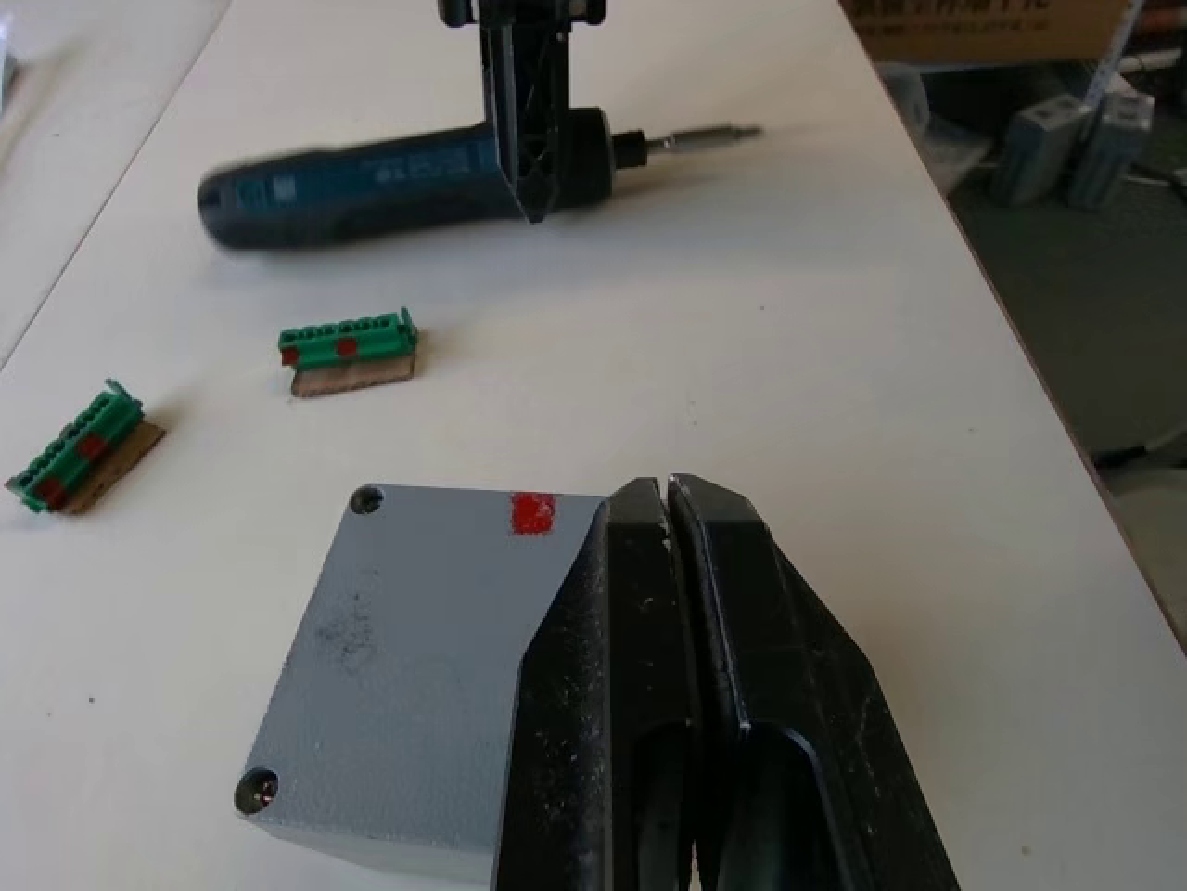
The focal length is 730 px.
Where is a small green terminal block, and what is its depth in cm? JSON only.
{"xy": [114, 413], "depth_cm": 24.8}
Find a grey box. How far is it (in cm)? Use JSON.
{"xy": [1045, 130], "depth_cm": 111.1}
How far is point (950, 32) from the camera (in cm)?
108.5
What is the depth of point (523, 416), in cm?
24.1
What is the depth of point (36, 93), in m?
0.403
